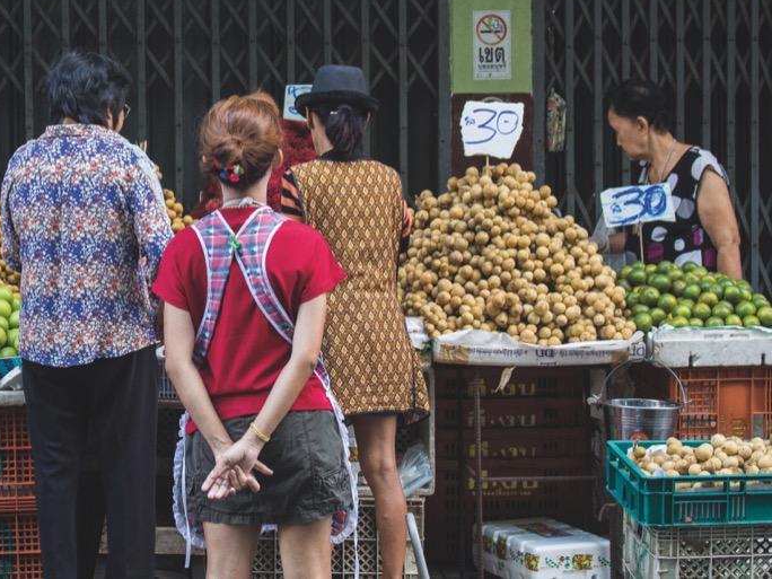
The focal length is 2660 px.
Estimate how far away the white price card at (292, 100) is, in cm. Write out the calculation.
Edges: (297, 83), (297, 122)
Real size ~ 19.7 cm
Size in the image = 122 - 83 = 39 px
Distance from the camera = focal length * real size / size in the image = 2660 * 19.7 / 39 = 1343.6 cm
